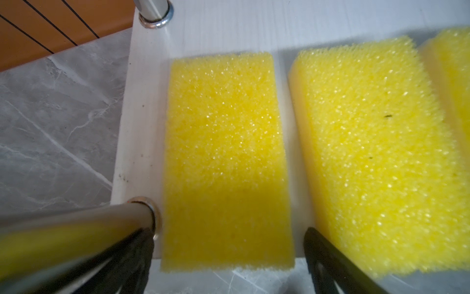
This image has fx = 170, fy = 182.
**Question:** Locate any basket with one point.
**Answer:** I can't find the basket in this picture.

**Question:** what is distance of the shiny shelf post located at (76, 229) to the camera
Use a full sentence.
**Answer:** The estimated depth of the shiny shelf post located at (76, 229) from the camera is 5.7 centimeters.

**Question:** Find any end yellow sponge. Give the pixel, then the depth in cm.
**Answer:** (226, 163), 8.9 centimeters

